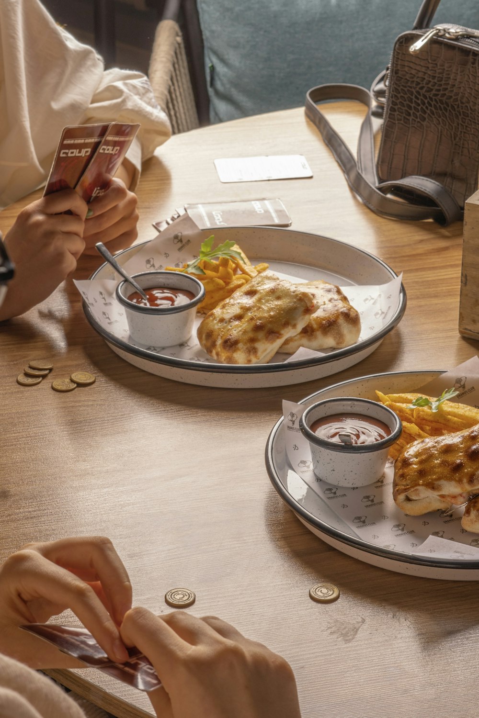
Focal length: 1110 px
What's the golden baked pastry at <255, 320>'s width?
[a] 2.8 cm
[b] 5.8 cm
[b] 5.8 cm
How far are the golden baked pastry at <255, 320> and the round serving tray at <283, 261> from each other?
[a] 44.2 cm
[b] 20.2 cm
[c] 96.8 cm
[d] 212.0 cm
[b] 20.2 cm
Tell which is farther away: the round serving tray at <283, 261> or the playing card at <97, 655>.
[a] the playing card
[b] the round serving tray
[b] the round serving tray
What's the biggest dimension of the playing card at <97, 655>?
[a] 8.5 cm
[b] 4.0 cm
[a] 8.5 cm
Estimate the camera's range to the golden baked pastry at <255, 320>.
[a] 129.2 cm
[b] 87.5 cm
[b] 87.5 cm
